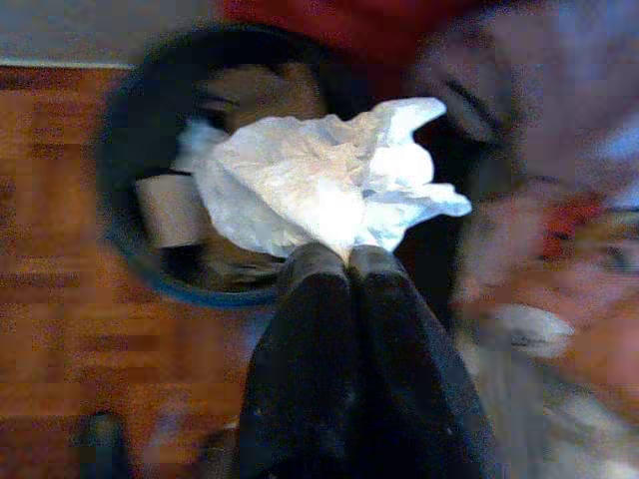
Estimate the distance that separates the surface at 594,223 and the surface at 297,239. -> Approximately 25.9cm.
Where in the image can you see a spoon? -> I don't see the spoon anywhere in the frame.
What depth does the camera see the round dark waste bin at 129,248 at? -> 38.0cm.
